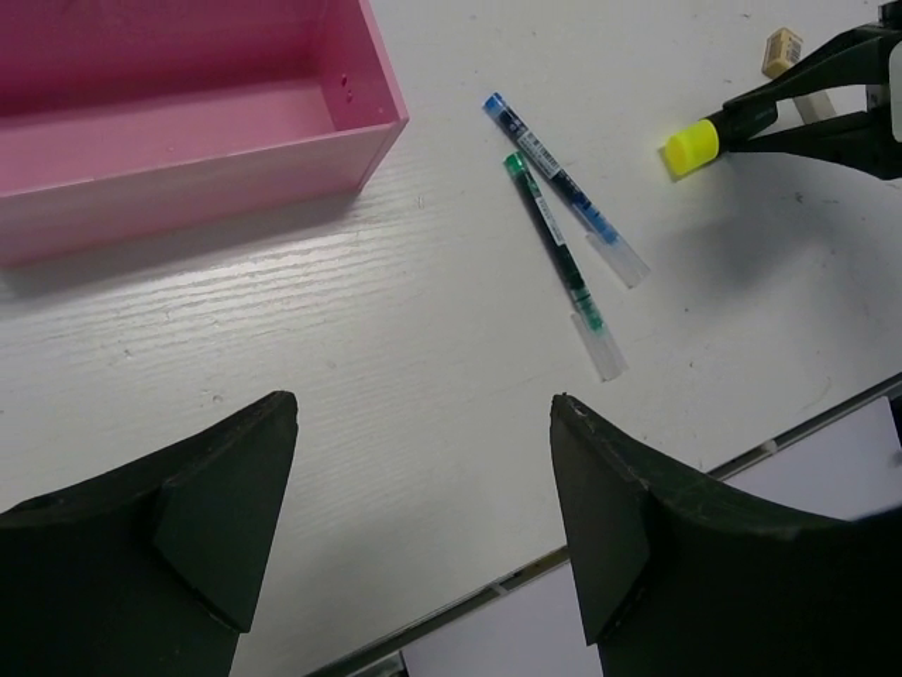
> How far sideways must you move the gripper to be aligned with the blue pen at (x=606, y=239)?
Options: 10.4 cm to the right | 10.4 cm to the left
10.4 cm to the right
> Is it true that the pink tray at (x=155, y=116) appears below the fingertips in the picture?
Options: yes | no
no
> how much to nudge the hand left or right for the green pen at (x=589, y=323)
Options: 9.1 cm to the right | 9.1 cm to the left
9.1 cm to the right
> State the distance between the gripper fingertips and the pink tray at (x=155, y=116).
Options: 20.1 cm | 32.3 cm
20.1 cm
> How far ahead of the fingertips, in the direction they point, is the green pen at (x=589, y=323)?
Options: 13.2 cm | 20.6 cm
13.2 cm
